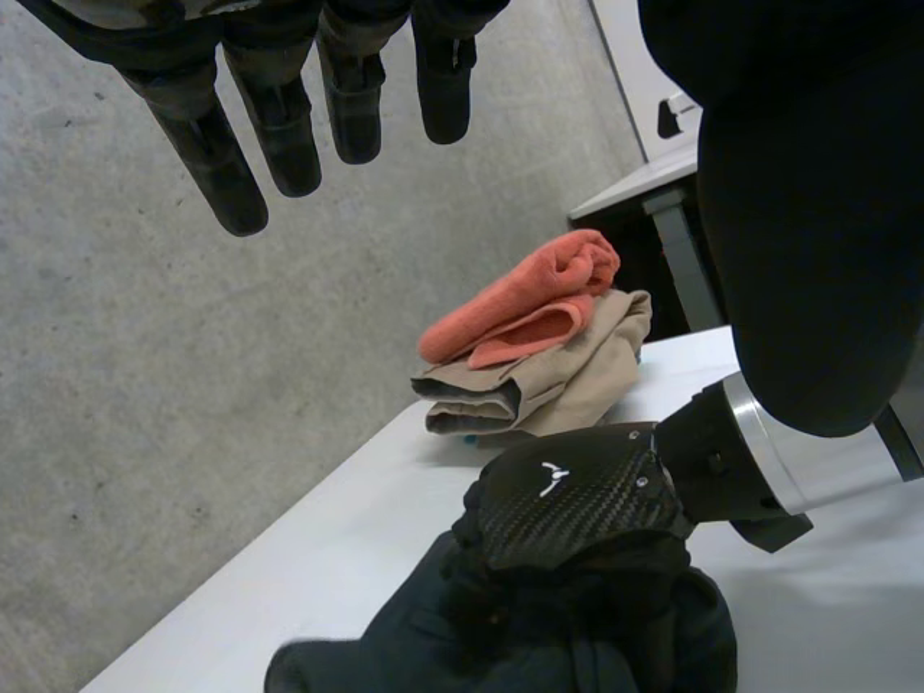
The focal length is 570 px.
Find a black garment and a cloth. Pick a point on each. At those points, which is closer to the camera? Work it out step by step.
Black garment: at (553, 641), depth ≈ 24.0 cm
Cloth: at (527, 311), depth ≈ 59.4 cm
Compare the depths: 24.0 < 59.4
Closer to the camera: black garment
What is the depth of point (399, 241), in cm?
112.1
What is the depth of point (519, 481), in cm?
27.0
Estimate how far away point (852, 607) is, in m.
0.296
